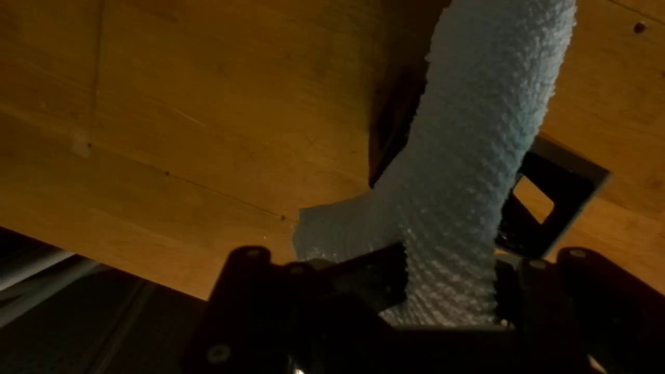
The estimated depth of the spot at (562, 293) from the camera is 0.097 meters.
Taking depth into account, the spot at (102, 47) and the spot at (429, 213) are 0.379 meters apart.
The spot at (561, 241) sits 0.405 meters from the camera.
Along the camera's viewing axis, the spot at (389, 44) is 0.347 meters out.
